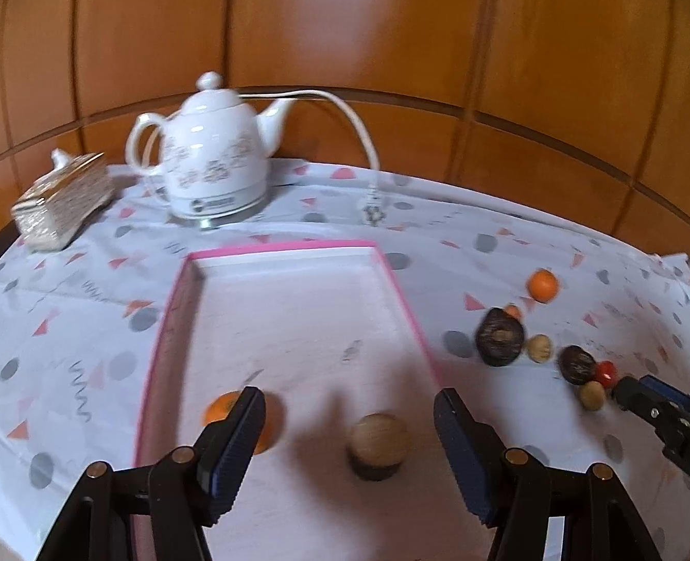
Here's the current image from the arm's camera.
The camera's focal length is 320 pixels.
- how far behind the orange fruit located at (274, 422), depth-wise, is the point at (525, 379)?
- 4.5 cm.
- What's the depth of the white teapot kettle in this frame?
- That's 33.0 cm.
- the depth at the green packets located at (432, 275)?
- I don't see any green packets in this image.
